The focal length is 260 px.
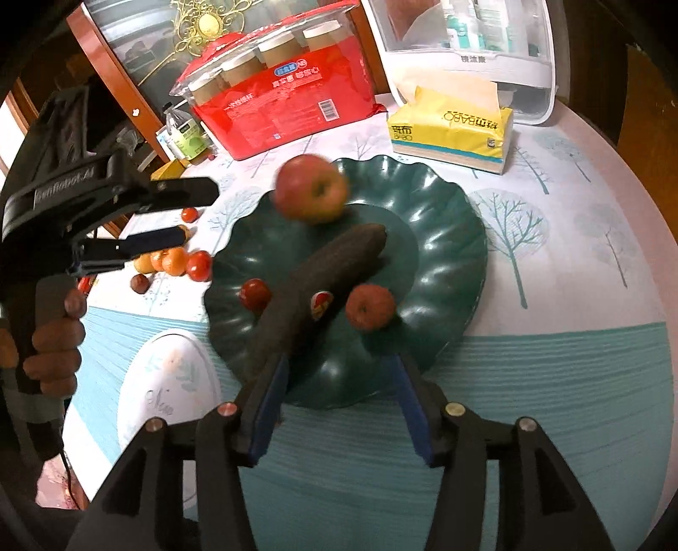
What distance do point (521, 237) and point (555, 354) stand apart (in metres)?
0.101

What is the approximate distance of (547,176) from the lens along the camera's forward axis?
19.4cm

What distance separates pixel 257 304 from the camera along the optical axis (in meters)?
0.200

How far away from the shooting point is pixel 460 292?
15.0 centimetres

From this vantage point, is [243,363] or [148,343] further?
[148,343]

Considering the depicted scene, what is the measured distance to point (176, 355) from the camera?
23.1 cm

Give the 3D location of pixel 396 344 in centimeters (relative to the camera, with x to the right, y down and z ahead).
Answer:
(3.4, 3.2, 15.3)

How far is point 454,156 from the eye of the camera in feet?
0.757

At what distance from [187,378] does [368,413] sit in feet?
0.586

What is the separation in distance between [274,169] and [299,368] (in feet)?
1.026

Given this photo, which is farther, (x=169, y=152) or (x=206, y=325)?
(x=169, y=152)

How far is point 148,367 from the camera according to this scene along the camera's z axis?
9.35 inches

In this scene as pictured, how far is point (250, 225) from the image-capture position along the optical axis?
259 millimetres

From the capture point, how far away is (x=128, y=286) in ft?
1.169

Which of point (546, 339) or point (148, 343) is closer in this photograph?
point (546, 339)

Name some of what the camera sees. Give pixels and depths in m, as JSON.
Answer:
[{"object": "dark banana", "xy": [321, 271], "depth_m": 0.174}, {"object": "green plate", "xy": [445, 271], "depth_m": 0.168}, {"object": "blurred apple", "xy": [311, 188], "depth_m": 0.211}, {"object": "yellow tissue pack", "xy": [449, 131], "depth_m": 0.208}]

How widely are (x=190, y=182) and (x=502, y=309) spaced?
215 mm

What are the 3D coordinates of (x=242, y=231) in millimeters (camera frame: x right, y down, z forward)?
(-103, -64, 256)
